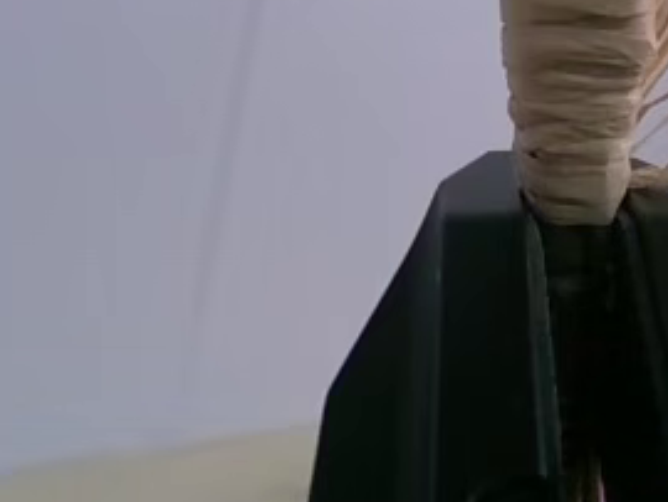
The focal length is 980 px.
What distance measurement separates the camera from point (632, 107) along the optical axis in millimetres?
76

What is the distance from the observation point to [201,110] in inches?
23.39

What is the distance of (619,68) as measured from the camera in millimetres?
74

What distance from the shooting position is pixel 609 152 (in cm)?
7.8

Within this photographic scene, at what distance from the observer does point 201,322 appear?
2.108 ft

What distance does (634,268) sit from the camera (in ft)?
0.238

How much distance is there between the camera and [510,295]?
0.069 meters

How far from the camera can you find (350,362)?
0.070m

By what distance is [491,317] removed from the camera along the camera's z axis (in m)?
0.067
